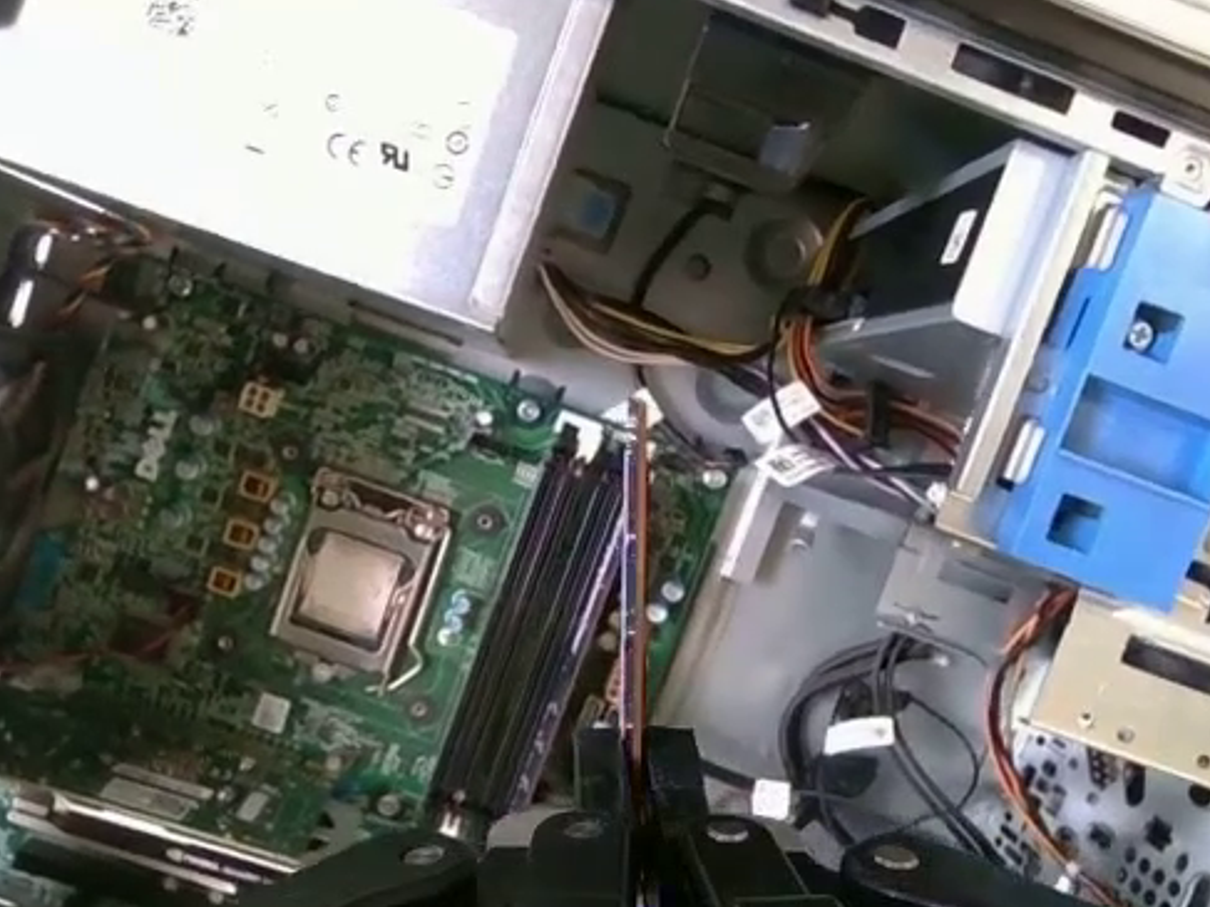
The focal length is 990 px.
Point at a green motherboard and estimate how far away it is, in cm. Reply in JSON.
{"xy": [289, 500], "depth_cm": 35.6}
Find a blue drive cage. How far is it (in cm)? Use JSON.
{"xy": [1161, 344], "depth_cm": 21.0}
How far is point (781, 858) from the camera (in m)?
0.111
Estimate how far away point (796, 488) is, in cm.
36.1
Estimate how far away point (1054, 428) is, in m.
0.209
